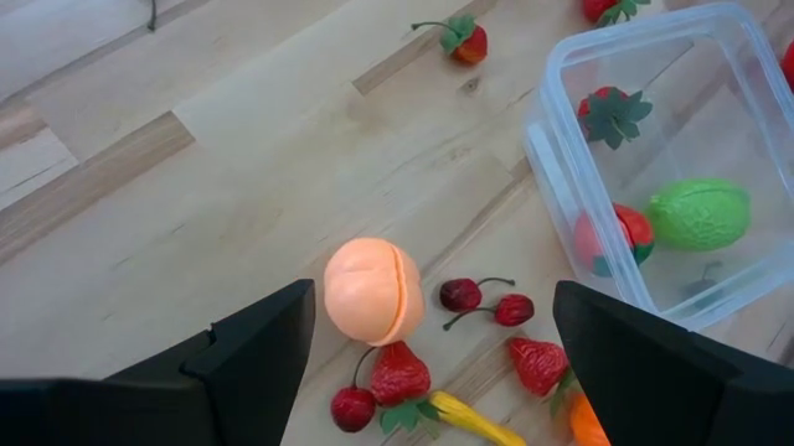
Prompt: In the camera view, which way is the strawberry at column 539, row 357 from the peach-yellow round toy fruit at column 374, row 290: left or right?
Response: right

Prompt: If the goal is to widen the gap to the strawberry at column 539, row 357, should the gripper travel up or down in the image?
Response: up

Prompt: The green fruit at column 699, row 209 is the target. Which way does the strawberry at column 539, row 357 have to move in the image to reach it, right or left?
Response: right

Prompt: Down or up: in the picture, where is the peach-yellow round toy fruit at column 374, row 290 compared with the green fruit at column 699, row 209?
Response: down

Prompt: Hey, if I nudge the gripper 0.13 m forward, are the fingertips going to end up past the peach-yellow round toy fruit at column 374, row 290? Answer yes or no.
Response: yes

